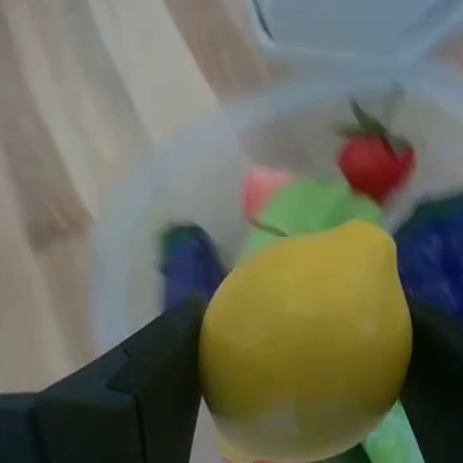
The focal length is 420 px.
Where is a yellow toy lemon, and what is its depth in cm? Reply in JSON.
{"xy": [306, 338], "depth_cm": 7.2}
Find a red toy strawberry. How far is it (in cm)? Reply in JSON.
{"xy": [377, 156], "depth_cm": 16.7}
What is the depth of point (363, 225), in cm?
8.3
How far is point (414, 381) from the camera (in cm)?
8.6
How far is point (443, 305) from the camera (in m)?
0.14
